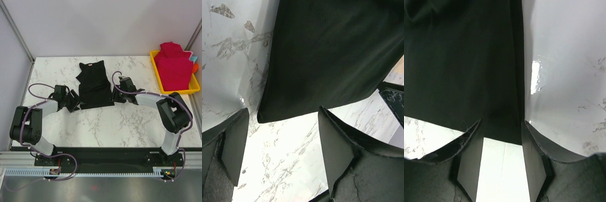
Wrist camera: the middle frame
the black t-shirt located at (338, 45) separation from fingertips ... 87 millimetres
